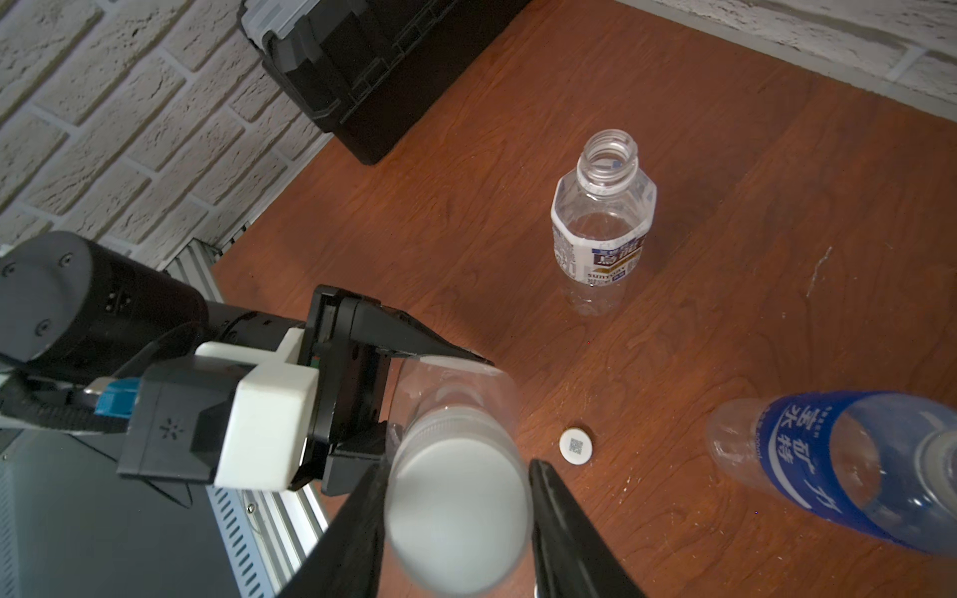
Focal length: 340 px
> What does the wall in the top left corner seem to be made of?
White brick
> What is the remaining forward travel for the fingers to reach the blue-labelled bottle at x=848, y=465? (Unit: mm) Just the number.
39
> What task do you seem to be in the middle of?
Handling a capped container
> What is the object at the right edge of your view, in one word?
Bottle
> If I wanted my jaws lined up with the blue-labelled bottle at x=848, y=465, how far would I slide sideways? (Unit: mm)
right: 170
